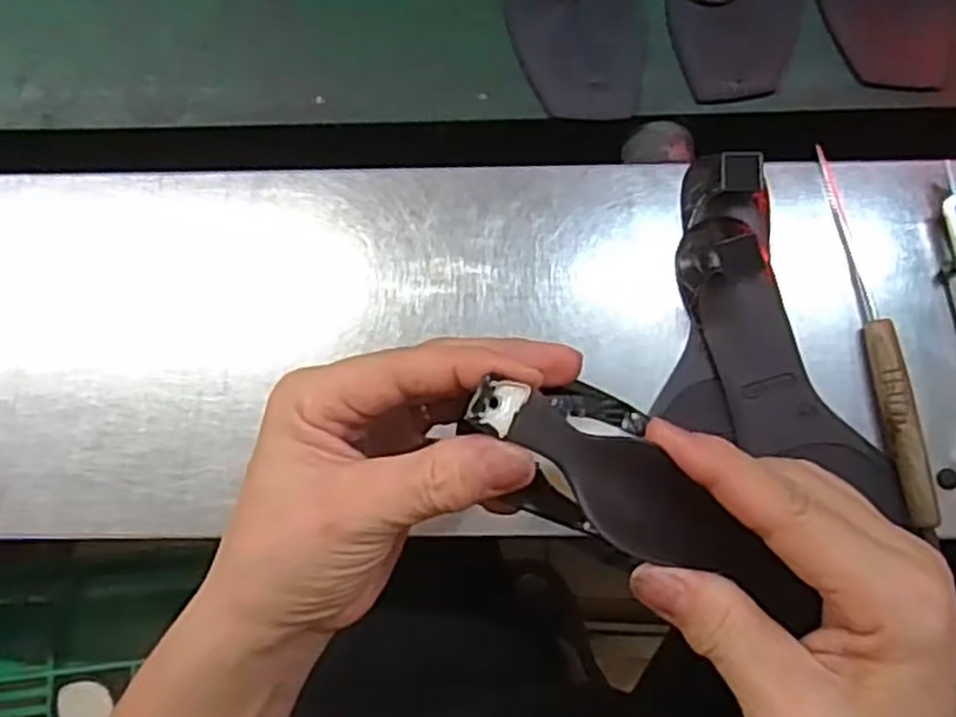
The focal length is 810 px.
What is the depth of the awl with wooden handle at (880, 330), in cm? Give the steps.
Opposite edges: (826, 158), (913, 529)
Real size: about 19.2 cm
Apparent size = sqrt((913 - 826)^2 + (529 - 158)^2) = 381 px
Depth = focal length * real size / apparent size = 810 * 19.2 / 381 = 40.8 cm
